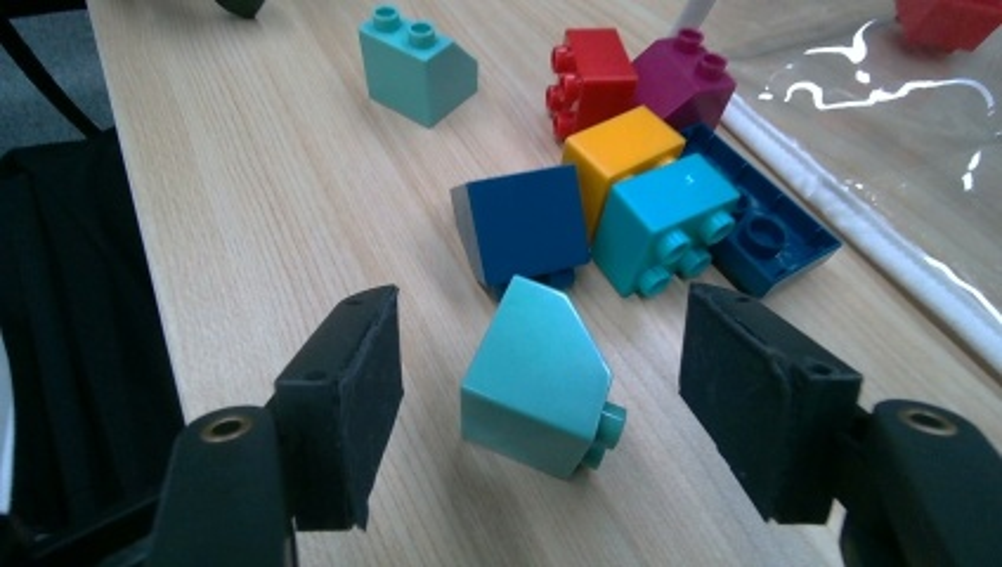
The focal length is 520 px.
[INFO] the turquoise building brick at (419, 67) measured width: 4.4 cm
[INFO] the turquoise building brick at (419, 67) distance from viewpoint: 17.6 cm
